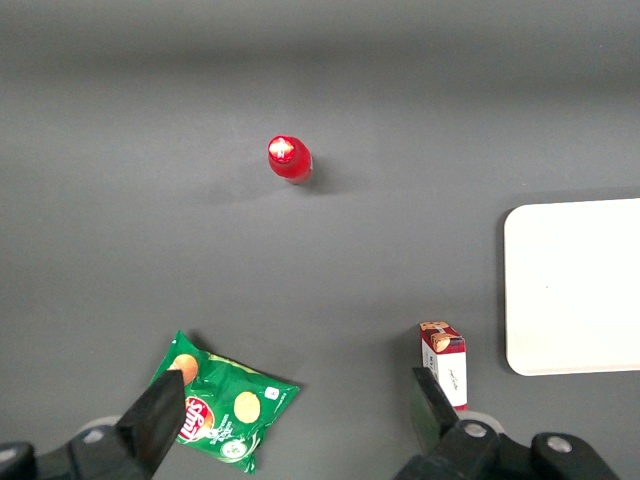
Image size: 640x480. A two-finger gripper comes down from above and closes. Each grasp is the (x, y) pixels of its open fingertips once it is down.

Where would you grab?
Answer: [[263, 160], [308, 154]]

